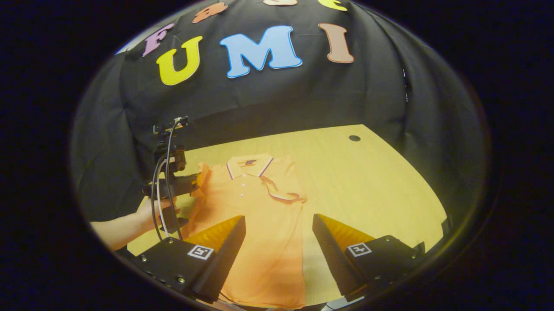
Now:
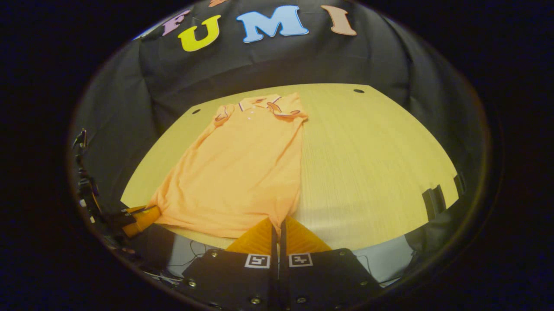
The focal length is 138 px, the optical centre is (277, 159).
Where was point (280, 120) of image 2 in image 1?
[276, 201]
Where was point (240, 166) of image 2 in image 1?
[245, 260]
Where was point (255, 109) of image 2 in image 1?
[246, 178]
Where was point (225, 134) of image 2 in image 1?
[219, 216]
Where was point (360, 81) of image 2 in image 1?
[355, 121]
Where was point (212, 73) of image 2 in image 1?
[195, 116]
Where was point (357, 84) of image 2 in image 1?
[351, 125]
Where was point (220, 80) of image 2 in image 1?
[204, 126]
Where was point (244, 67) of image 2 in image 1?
[229, 111]
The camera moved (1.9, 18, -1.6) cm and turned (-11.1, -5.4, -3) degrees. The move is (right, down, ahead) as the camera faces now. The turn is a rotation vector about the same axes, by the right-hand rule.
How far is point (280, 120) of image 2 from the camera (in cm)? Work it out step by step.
Match in image 1: (276, 201)
Lens distortion: too large to triangulate
Depth by eye ~ 37.4 cm
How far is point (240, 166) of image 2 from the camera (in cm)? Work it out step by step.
Match in image 1: (245, 260)
Lens distortion: too large to triangulate
Depth by eye ~ 27.8 cm
